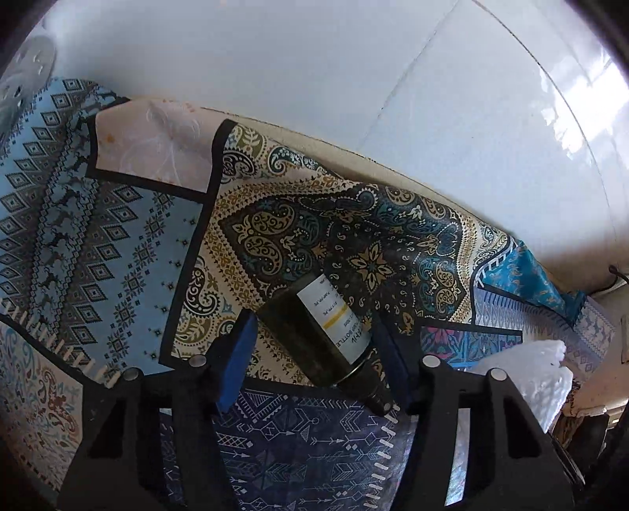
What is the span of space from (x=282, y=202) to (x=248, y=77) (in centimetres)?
7.6

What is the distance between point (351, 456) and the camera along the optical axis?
11.2 centimetres

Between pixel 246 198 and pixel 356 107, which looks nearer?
pixel 356 107

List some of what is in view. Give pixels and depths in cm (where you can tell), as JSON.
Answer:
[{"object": "patchwork cloth", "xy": [118, 256], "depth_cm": 11.2}, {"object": "sleeve", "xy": [523, 377]}]

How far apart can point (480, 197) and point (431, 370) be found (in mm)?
135

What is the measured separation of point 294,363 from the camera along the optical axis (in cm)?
12.6

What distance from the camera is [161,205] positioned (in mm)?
128

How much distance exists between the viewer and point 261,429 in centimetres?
10.6

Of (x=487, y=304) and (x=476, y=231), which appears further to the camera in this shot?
(x=487, y=304)

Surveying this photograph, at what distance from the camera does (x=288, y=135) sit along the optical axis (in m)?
0.122

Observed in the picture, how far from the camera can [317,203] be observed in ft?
0.442

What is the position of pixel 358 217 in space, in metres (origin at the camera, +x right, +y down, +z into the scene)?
(0.025, -0.021, 0.141)

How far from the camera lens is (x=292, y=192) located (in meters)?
0.128

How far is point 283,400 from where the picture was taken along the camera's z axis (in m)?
0.116

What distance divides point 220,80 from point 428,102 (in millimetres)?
107

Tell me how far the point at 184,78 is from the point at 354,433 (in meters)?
0.229

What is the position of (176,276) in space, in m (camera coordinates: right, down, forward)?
(-0.079, 0.013, 0.122)

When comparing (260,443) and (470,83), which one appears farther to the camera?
(260,443)
